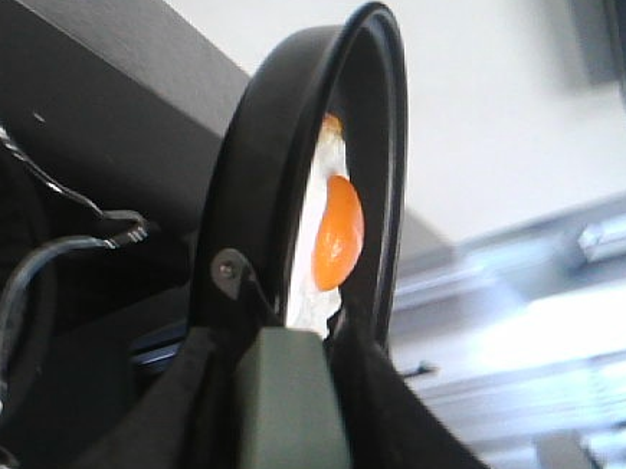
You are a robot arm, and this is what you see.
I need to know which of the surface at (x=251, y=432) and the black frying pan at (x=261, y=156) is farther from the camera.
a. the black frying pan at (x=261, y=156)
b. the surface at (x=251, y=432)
a
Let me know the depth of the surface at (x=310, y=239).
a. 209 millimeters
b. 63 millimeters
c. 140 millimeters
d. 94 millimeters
a
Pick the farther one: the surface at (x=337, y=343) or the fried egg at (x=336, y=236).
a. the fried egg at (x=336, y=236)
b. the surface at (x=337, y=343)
a
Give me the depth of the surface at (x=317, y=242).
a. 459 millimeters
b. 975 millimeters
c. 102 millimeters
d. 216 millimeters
d
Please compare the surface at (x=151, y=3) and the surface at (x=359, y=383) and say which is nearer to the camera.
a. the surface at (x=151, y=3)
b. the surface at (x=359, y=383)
b
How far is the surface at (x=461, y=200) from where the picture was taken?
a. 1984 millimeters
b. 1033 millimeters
b
